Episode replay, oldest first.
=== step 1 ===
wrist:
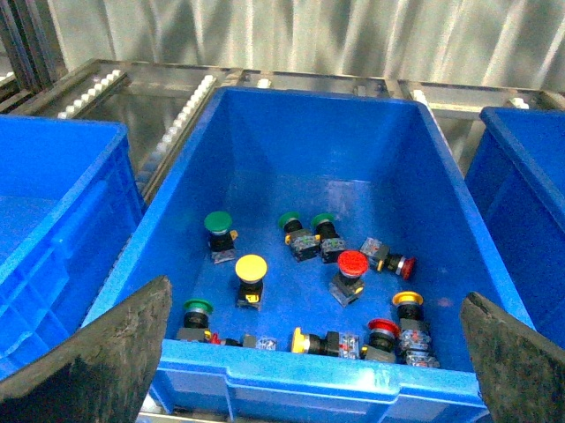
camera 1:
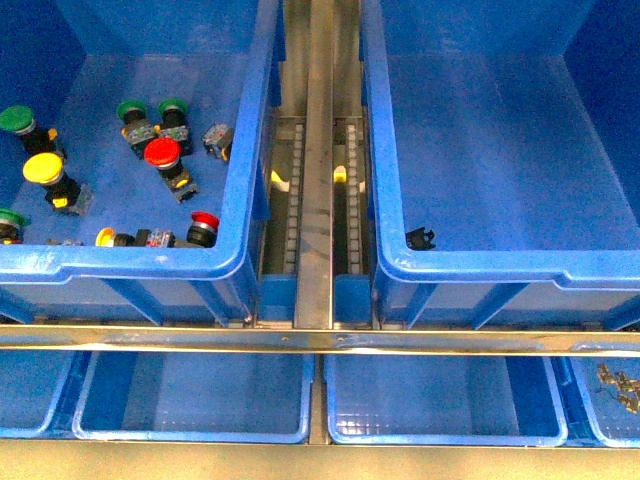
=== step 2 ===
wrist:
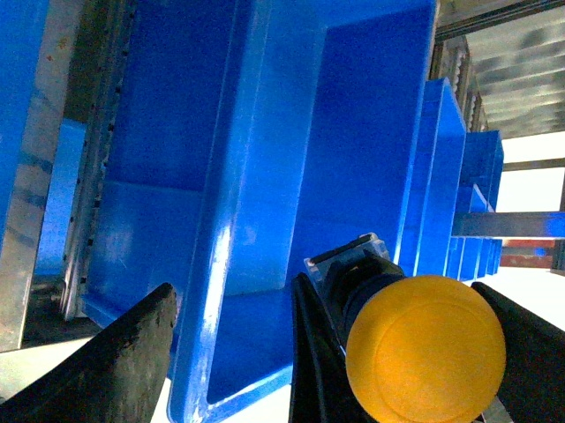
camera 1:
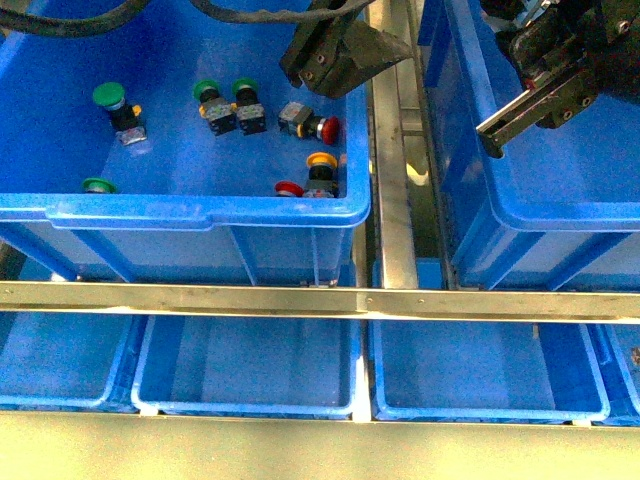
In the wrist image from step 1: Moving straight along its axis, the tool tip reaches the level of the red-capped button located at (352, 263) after 286 millimeters.
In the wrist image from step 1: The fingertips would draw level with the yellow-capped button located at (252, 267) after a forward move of 282 millimeters.
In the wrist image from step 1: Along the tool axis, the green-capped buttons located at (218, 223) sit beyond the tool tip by 361 millimeters.
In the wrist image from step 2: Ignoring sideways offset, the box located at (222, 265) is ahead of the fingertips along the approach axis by 76 millimeters.
